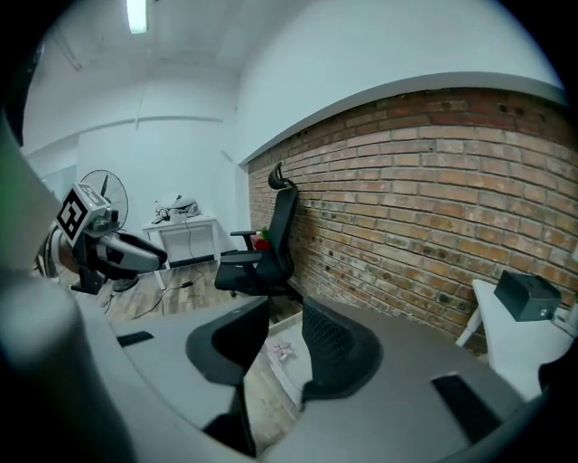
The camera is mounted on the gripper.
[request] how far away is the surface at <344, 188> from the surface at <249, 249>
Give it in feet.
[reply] 3.3
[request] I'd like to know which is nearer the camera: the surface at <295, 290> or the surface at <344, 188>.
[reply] surface at <344, 188>
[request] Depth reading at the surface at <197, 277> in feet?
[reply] 5.2
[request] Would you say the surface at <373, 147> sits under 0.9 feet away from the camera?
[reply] no
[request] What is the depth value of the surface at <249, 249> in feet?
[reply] 4.4
